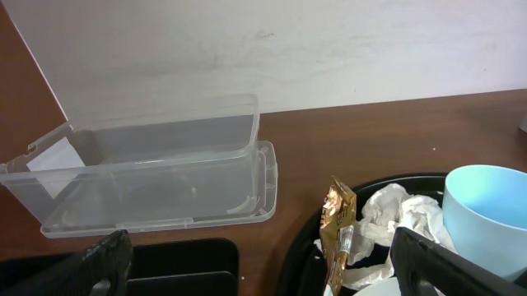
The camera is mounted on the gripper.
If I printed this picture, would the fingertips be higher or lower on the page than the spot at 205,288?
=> The fingertips are higher in the picture.
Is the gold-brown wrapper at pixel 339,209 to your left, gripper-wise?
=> No
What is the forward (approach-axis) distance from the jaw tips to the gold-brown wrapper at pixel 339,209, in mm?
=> Approximately 149 millimetres.
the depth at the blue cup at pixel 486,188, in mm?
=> I'd say 242 millimetres.
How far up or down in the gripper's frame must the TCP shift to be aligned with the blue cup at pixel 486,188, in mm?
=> The gripper should go 67 millimetres down.
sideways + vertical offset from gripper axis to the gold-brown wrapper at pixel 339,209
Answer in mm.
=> It's 77 millimetres right and 105 millimetres down.
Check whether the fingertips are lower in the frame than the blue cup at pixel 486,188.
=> Yes.
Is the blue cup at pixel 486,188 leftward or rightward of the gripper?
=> Right, as far as I can tell.
